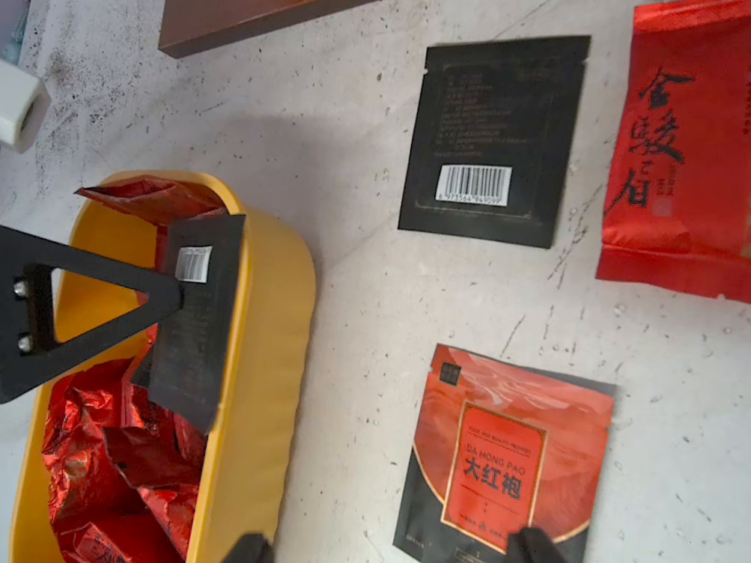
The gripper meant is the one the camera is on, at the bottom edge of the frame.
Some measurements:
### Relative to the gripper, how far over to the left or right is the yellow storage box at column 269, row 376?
left: 5.7 cm

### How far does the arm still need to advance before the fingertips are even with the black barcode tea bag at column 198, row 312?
13.8 cm

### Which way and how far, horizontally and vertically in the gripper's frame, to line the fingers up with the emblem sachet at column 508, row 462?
right: 4.9 cm / down: 6.9 cm

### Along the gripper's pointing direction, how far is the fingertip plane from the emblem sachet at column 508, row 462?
8.9 cm

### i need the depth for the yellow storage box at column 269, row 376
24.0 cm

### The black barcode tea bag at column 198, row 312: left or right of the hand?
left

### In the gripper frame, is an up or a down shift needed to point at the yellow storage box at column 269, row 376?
down

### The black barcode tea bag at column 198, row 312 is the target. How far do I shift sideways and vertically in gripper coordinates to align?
left: 8.9 cm / down: 3.3 cm

